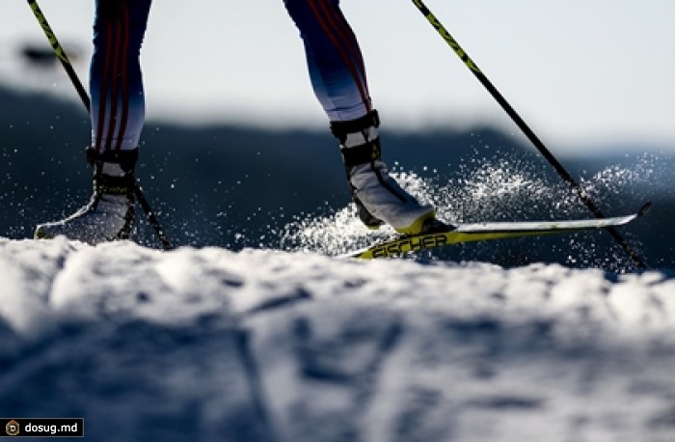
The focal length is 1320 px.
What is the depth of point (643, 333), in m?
1.657
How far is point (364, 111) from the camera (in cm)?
279.6
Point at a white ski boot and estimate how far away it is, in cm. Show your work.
Pixel: (378, 180)
Opposite edges: (340, 122), (412, 234)
Span in the image = sqrt((412 - 340)**2 + (234 - 122)**2) = 133 px
True span ~ 28.8 cm
Distance = focal length * true span / span in the image = 1320 * 28.8 / 133 = 285.8 cm
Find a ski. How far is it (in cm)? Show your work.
Pixel: (487, 234)
Opposite edges: (339, 255), (646, 211)
Span in the image = sqrt((646 - 339)**2 + (255 - 211)**2) = 310 px
True span ~ 71.3 cm
Distance = focal length * true span / span in the image = 1320 * 71.3 / 310 = 303.6 cm
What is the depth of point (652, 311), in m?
1.703
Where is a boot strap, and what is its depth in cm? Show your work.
Pixel: (113, 158)
Opposite edges: (87, 155), (137, 160)
Span in the image = sqrt((137 - 87)**2 + (160 - 155)**2) = 50 px
True span ~ 10.7 cm
Distance = focal length * true span / span in the image = 1320 * 10.7 / 50 = 282.5 cm
